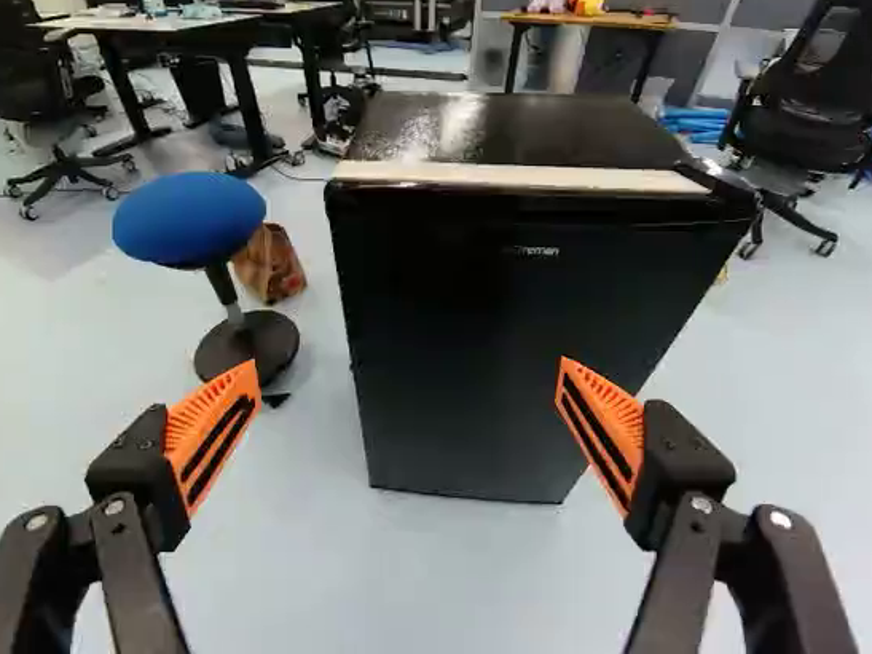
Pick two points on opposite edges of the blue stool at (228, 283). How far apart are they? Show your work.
True size ≈ 58.6 cm
Endpoints: (161, 177), (282, 369)
Apparent size = √((282 − 161)² + (369 − 177)²) = 227 px
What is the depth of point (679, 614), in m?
0.079
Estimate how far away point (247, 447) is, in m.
1.008
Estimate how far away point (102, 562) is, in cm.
9.1
